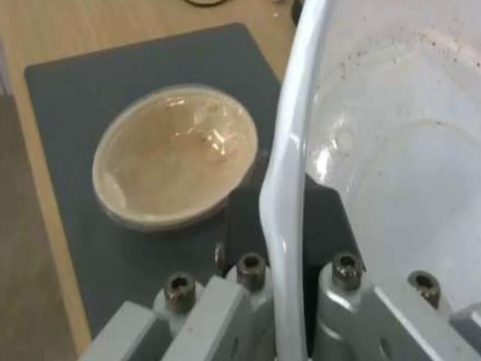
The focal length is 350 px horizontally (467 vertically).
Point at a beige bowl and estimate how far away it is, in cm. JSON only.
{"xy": [178, 151], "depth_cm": 48.6}
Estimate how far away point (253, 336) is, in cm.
9.0
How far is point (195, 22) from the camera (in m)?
0.682
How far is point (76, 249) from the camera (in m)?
0.419
